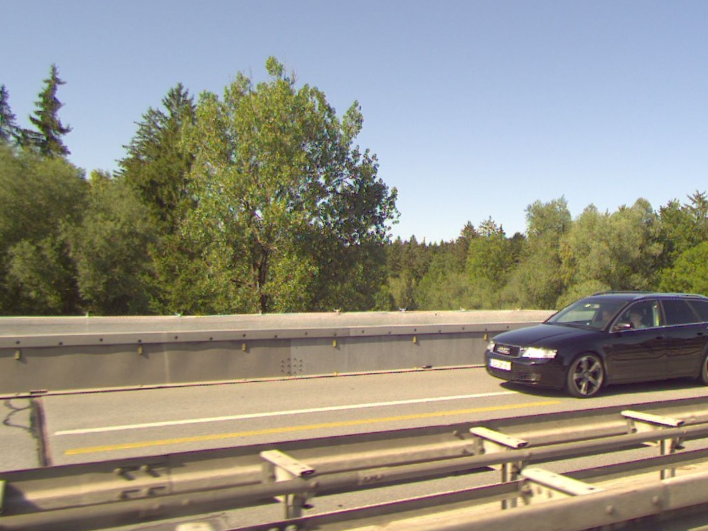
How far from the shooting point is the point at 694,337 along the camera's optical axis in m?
10.6

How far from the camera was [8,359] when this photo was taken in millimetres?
9807

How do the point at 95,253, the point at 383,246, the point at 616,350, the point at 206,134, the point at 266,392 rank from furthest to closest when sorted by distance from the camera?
the point at 383,246
the point at 206,134
the point at 95,253
the point at 616,350
the point at 266,392

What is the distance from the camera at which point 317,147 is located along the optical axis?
46.6m

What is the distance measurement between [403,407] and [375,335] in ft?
12.1

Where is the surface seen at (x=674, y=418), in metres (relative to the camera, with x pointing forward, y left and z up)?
(4.52, -2.15, -0.99)

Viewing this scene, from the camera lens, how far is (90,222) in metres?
30.7

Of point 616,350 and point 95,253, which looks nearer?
point 616,350

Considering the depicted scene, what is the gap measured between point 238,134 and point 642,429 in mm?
39549

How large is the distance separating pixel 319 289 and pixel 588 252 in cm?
3818

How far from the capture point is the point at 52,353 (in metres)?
10.0

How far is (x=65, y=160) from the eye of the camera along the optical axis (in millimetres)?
34358

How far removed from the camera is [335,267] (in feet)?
148

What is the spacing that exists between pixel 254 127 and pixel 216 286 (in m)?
22.8

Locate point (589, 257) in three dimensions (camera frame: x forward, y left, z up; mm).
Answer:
(73190, -25179, 824)

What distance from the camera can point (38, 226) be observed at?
3172cm

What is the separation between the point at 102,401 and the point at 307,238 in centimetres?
3362

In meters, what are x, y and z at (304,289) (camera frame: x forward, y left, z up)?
(42.08, 2.79, -1.36)

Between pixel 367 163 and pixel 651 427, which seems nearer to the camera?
pixel 651 427

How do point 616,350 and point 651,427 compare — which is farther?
point 616,350

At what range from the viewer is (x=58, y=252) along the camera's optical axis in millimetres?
31548

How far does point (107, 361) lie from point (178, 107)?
54.2 metres

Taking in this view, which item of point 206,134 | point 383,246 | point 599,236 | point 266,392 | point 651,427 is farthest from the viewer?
point 599,236
